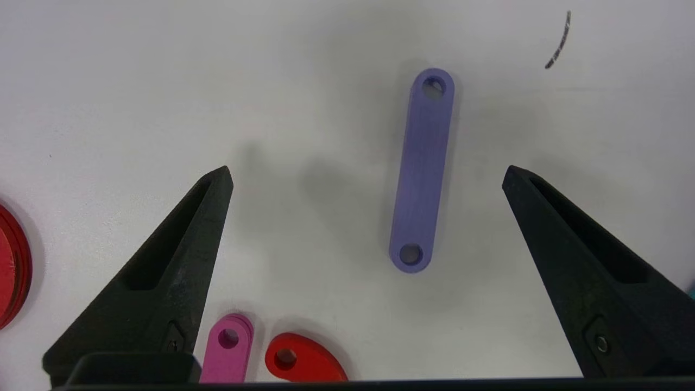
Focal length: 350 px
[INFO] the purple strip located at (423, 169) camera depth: 0.148 metres
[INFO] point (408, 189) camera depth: 0.149 metres
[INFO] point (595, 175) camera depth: 0.154 metres
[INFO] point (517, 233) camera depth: 0.155 metres
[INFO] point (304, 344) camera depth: 0.151 metres
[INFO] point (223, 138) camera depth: 0.157 metres
